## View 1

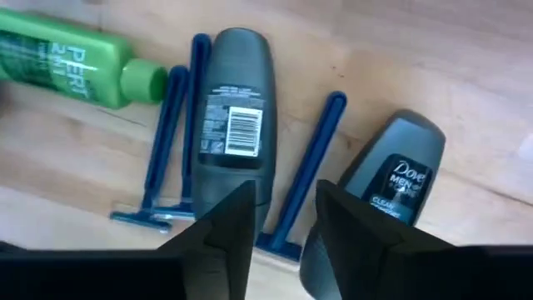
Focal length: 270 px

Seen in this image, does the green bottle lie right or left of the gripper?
Left.
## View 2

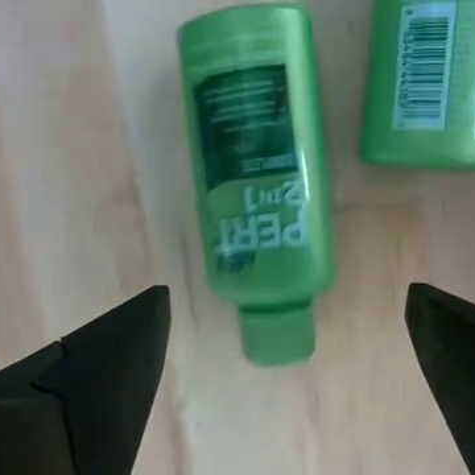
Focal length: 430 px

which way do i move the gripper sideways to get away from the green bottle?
Left.
